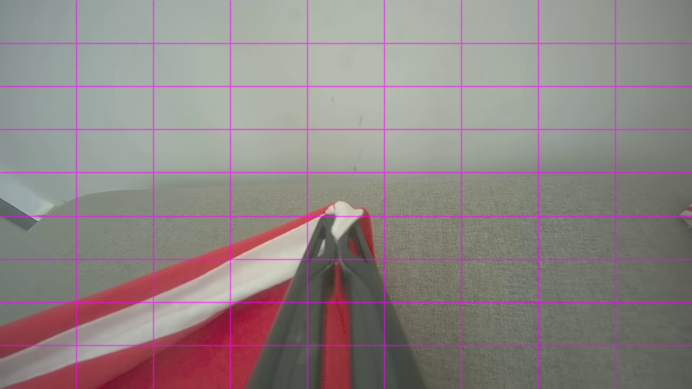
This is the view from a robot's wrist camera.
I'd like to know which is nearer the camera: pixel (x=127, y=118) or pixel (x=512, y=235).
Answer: Pixel (x=512, y=235).
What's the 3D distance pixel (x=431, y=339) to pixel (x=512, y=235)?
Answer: Roughly 10.4cm.
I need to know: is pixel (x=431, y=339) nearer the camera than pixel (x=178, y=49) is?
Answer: Yes.
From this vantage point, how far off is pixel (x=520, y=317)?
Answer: Roughly 15.9cm.
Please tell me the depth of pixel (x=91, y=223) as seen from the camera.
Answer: Roughly 33.3cm.
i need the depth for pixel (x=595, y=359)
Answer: Roughly 13.6cm.
